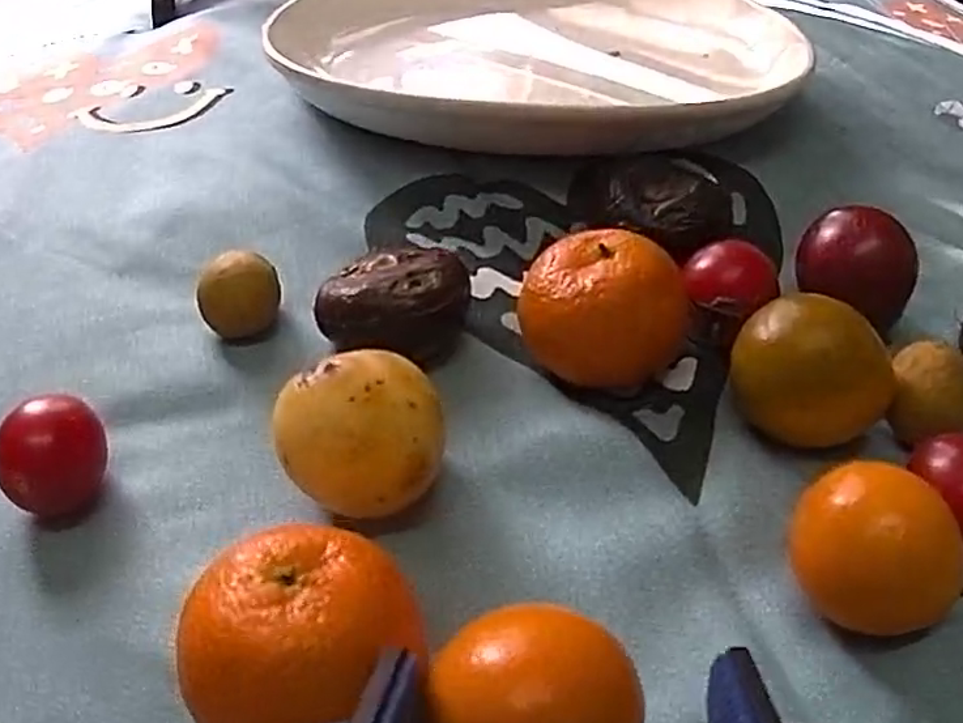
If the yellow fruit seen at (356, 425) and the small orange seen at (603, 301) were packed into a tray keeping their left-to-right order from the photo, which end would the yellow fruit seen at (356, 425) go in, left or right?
left
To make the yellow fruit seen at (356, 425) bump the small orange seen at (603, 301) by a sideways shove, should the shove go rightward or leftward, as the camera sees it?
rightward
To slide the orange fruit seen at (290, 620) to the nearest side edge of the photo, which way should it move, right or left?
left
